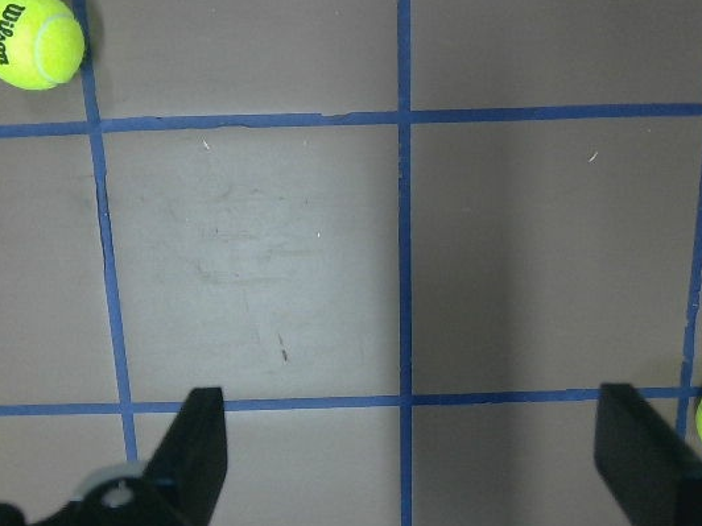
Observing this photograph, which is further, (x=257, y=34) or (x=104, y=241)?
(x=104, y=241)

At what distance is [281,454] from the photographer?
1.792 feet

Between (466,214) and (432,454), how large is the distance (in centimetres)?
21.5

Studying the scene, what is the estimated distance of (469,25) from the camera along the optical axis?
454 mm

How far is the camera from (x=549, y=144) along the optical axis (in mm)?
475

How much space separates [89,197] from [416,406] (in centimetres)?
31.9

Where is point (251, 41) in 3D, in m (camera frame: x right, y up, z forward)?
(-0.074, 0.166, 0.459)

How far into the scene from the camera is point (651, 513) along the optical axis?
115 millimetres

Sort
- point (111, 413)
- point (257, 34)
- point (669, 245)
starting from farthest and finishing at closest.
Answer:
point (111, 413) > point (669, 245) > point (257, 34)

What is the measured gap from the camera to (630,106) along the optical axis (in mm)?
466

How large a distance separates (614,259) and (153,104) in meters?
0.384

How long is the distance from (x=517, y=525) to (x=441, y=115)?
373 millimetres

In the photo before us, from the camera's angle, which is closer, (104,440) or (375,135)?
(375,135)

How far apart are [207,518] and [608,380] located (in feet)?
1.543

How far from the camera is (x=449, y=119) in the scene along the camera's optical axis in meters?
0.471

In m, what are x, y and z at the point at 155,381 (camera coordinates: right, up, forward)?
(-0.166, -0.101, 0.531)

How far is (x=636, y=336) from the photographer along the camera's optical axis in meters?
0.514

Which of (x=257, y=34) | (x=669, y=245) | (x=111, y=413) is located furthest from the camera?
(x=111, y=413)

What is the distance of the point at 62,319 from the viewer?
518 millimetres

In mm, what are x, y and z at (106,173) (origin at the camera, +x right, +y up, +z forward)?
(-192, 70, 486)

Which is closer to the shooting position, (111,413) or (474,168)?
(474,168)

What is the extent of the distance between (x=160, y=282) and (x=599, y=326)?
1.198ft

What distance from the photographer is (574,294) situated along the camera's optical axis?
505 mm
